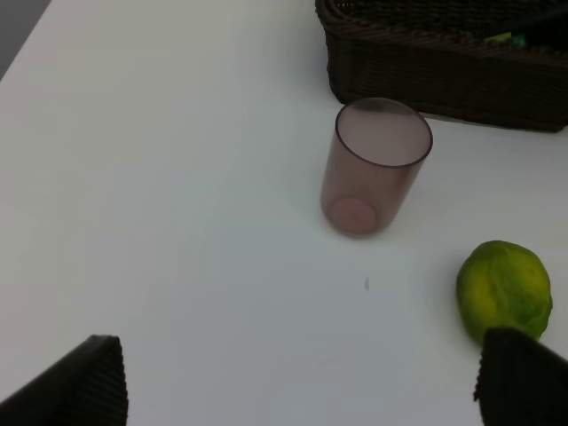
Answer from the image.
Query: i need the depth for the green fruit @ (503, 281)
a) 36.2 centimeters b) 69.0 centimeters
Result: a
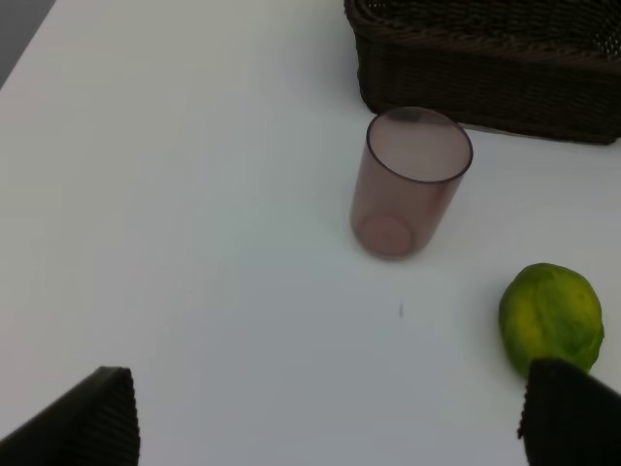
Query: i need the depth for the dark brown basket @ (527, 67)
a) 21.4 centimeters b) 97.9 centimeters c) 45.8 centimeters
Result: c
